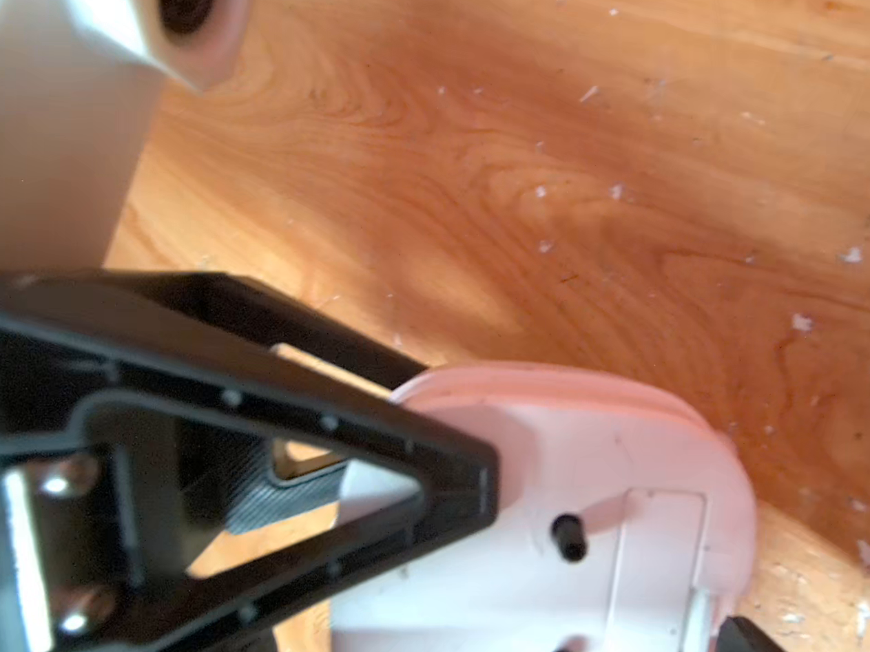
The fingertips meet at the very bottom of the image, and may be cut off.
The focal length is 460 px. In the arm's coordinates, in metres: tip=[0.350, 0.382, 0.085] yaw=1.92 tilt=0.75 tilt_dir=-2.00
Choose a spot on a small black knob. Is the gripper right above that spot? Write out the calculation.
Small black knob: pixel (569, 531)
Where the gripper would land: (527, 624)
Gap right in the image ≈ 0.010 m
Gap up in the image ≈ 0.021 m
Image right, in the arm's axes = (cos(yaw), sin(yaw)) = (cos(1.92), sin(1.92)) = (-0.342, 0.940)
Image up, in the arm's axes = (-sin(yaw), cos(yaw)) = (-0.940, -0.342)
Move = gap right · image right + gap up · image up = 0.010 · (-0.342, 0.940) + 0.021 · (-0.940, -0.342) = (-0.023, 0.002) m
Goal = tip + move = (0.350, 0.382) + (-0.023, 0.002) = (0.327, 0.384) m
Distance to move = √((-0.023)² + 0.002²) = 0.023 m
Lined up (within 0.02 m)? 0.023 ≥ 0.02, so no
